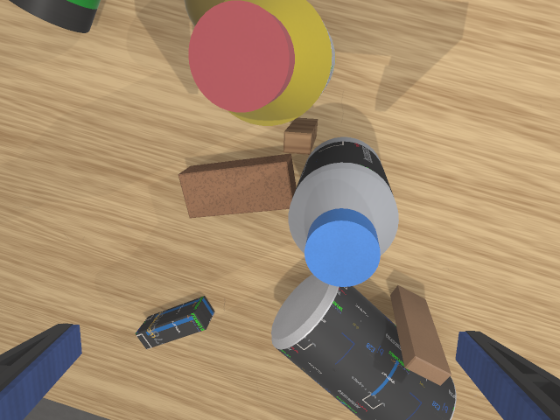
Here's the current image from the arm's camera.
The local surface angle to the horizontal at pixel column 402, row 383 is 38°.
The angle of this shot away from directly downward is 24°.
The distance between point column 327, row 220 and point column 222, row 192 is 0.113 m.
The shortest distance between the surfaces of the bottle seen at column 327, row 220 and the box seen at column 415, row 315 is 0.067 m.
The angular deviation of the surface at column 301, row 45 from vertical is 25°.
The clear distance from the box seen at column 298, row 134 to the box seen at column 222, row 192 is 0.013 m.
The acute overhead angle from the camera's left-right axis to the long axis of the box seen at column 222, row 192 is 9°.
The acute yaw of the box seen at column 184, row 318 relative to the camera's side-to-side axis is 27°.
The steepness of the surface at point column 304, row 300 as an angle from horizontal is 90°.
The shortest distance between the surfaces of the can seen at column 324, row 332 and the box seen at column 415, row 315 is 0.004 m.
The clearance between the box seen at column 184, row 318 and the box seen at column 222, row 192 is 0.079 m.
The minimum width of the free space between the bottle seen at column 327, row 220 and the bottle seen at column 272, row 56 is 0.028 m.
